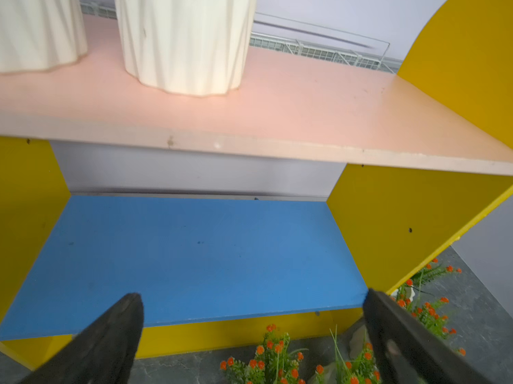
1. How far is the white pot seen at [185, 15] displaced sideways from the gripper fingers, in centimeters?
3.6 cm left
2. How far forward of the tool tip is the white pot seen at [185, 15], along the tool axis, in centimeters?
9.5 cm
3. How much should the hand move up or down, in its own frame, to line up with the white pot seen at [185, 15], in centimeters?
10.6 cm up
